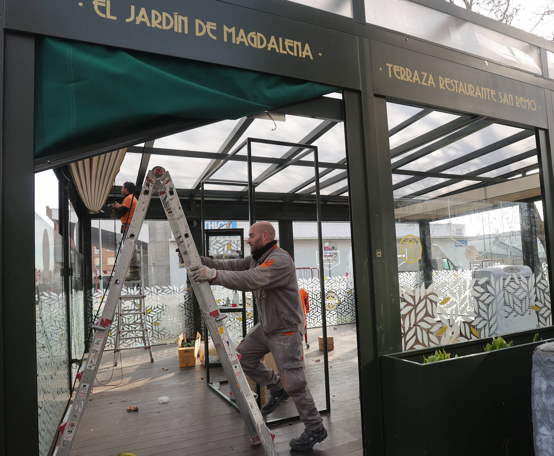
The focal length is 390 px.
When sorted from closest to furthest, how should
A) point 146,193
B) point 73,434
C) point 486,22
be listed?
point 73,434 → point 146,193 → point 486,22

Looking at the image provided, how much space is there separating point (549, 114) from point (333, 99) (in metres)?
2.56

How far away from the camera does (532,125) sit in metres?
3.89

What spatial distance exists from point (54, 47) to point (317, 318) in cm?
781

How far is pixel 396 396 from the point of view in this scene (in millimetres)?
2673

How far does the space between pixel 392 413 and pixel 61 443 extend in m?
2.04

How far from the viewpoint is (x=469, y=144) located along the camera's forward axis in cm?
417

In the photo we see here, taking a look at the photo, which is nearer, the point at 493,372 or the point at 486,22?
the point at 493,372

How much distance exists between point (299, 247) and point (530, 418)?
5.60 metres

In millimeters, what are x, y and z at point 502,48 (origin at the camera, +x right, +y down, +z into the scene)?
(2179, -1733, 3813)

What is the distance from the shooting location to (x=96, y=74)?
84.0 inches

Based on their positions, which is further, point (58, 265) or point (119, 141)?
point (58, 265)

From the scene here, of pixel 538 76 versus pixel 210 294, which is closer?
pixel 210 294

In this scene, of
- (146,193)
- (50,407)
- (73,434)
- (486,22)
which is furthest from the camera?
(486,22)

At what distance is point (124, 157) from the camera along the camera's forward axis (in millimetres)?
4870

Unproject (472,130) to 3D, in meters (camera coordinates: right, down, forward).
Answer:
(1.96, -0.98, 3.96)

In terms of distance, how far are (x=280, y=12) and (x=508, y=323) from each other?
345 cm

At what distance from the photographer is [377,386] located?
9.26 feet

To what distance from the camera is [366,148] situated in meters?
2.97

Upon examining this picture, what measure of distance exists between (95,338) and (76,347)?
377 cm

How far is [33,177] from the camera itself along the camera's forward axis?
1.98 meters

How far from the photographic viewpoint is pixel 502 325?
3775 millimetres

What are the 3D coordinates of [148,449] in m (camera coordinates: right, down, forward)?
(-1.04, 1.79, 3.18)
